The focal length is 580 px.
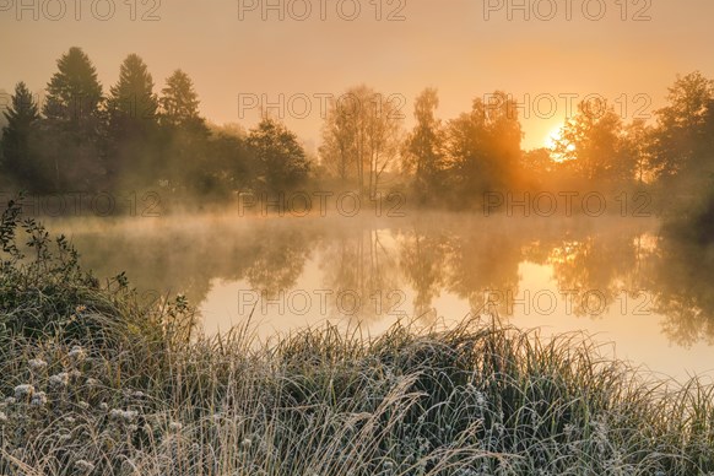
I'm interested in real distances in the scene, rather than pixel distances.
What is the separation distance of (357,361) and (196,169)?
22.6 m

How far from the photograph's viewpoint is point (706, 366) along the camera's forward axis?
5.78 meters

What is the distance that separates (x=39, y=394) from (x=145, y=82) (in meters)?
26.9

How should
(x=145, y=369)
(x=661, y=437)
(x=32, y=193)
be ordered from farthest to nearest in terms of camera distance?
(x=32, y=193) → (x=145, y=369) → (x=661, y=437)

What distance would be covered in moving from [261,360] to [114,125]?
70.1 feet

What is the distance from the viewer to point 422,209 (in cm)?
2757

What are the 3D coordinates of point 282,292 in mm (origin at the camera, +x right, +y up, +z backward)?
(-1177, -866, -9190)

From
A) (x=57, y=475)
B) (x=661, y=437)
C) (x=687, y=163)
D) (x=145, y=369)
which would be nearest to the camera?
(x=57, y=475)

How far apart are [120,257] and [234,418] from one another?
11266mm

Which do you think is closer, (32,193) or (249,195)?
(32,193)

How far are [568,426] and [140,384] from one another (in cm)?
253

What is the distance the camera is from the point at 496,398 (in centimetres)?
344

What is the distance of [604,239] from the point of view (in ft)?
62.2

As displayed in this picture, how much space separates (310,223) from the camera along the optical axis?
80.6 ft

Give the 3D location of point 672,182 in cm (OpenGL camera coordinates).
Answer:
(1274, 225, -2333)

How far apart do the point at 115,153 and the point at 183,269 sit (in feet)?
41.2

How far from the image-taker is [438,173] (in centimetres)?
2729

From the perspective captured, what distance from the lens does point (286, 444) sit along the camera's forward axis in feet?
10.5

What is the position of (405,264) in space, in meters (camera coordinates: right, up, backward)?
(1.08, -0.59, -12.86)

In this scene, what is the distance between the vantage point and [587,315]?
7993 millimetres

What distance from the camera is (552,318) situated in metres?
7.62

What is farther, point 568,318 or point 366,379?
point 568,318

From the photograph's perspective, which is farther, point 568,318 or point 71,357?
point 568,318
